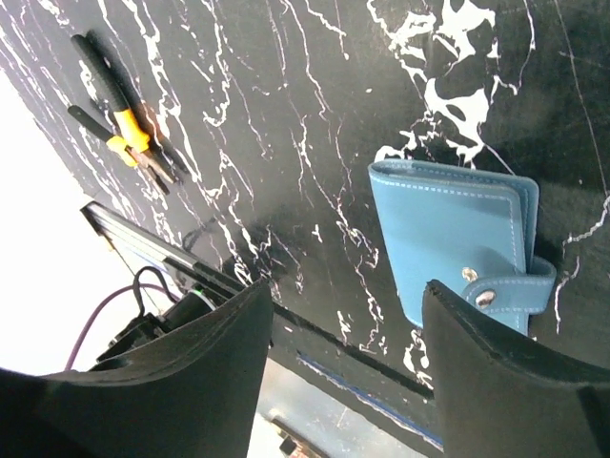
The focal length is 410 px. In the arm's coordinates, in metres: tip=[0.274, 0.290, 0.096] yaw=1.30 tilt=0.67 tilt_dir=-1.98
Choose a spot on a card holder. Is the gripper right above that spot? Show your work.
Card holder: pixel (456, 212)
Going straight down, the gripper lands at: (433, 195)
Offset right in the picture ≈ 0.012 m
Offset up in the picture ≈ -0.004 m
Picture right, in the arm's axes = (cos(yaw), sin(yaw)) = (cos(1.30), sin(1.30)) = (0.267, 0.964)
Picture up, in the arm's axes = (-sin(yaw), cos(yaw)) = (-0.964, 0.267)
Move = offset right × picture right + offset up × picture up = 0.012 × (0.267, 0.964) + (-0.004) × (-0.964, 0.267) = (0.007, 0.011) m
Target = tip + move = (0.274, 0.290) + (0.007, 0.011) = (0.281, 0.301) m
Length of the move = √(0.007² + 0.011²) = 0.013 m
Lined up (within 0.02 m)? 0.013 < 0.02, so yes
